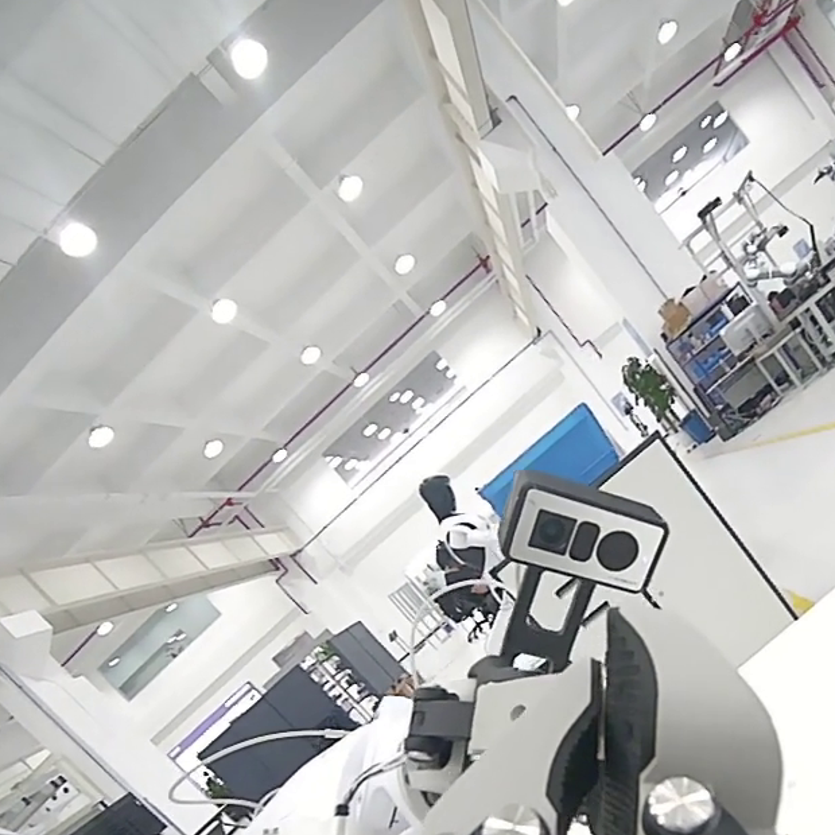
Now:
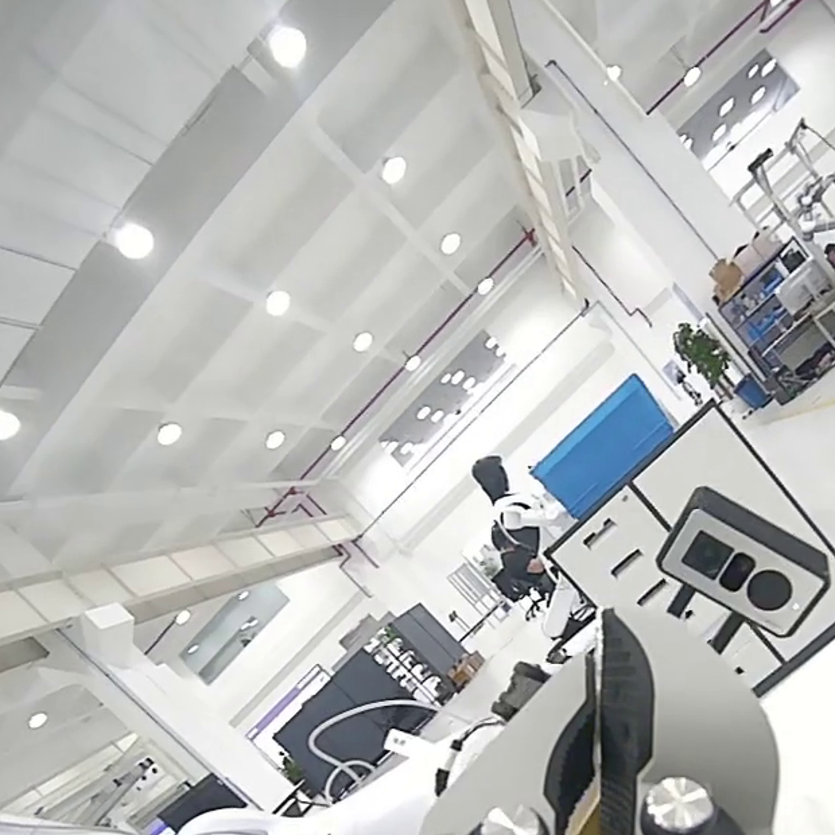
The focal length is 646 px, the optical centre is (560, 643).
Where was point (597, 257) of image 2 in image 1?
[550, 288]
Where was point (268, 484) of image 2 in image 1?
[204, 494]
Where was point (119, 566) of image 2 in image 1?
[38, 572]
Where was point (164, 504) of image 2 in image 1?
[94, 509]
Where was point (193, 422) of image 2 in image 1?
[126, 426]
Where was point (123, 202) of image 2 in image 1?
[67, 200]
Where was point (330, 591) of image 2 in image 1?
[265, 607]
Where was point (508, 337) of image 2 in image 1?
[459, 360]
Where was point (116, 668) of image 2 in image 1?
[30, 680]
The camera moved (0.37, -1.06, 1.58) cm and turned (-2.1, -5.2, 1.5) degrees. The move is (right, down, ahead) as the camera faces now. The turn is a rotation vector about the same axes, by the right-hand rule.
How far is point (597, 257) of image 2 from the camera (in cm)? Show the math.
In image 1: (550, 288)
Lens distortion: small
Without the rotation = (550, 288) rotated by (2.1, 5.2, -1.5) degrees = (599, 255)
Parallax in x = 599 - 597 = 2 px, too small to triangulate
Depth by eye ≈ 613.8 cm
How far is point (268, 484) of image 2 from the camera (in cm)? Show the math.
In image 1: (204, 494)
Lens distortion: too large to triangulate
Depth by eye ≈ 619.4 cm
